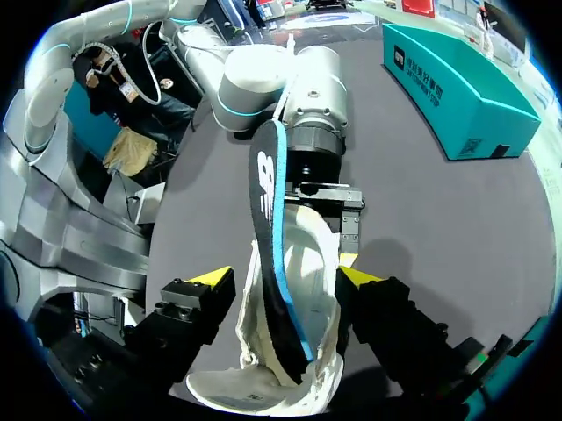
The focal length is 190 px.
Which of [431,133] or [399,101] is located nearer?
[431,133]

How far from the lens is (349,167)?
277 millimetres

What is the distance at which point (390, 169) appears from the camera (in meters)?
0.253

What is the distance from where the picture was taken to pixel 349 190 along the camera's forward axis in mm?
204

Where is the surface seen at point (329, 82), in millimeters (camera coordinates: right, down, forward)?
(64, -174, 224)

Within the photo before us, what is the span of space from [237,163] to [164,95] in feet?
4.287

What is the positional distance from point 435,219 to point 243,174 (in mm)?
330

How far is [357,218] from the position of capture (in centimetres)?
20.4

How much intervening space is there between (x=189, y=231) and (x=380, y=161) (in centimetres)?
36.0

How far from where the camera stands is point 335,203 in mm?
208

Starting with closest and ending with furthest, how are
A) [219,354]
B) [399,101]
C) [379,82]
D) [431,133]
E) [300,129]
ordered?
[300,129], [219,354], [431,133], [399,101], [379,82]

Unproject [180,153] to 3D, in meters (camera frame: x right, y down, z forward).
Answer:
(-0.290, -0.136, 0.446)

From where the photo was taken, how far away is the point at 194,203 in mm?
345

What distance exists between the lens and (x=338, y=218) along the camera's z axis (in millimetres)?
248

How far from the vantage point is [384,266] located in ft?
0.666

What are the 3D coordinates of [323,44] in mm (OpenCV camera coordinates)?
(156, -642, 542)

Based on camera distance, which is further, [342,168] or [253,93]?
[342,168]

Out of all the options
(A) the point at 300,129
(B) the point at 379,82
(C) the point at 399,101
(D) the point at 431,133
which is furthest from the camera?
(B) the point at 379,82

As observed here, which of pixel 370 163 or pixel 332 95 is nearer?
pixel 332 95

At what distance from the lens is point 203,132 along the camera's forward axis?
1.471ft

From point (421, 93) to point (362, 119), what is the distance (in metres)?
0.151

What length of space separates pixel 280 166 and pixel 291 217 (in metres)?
0.063

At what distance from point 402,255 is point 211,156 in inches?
16.13
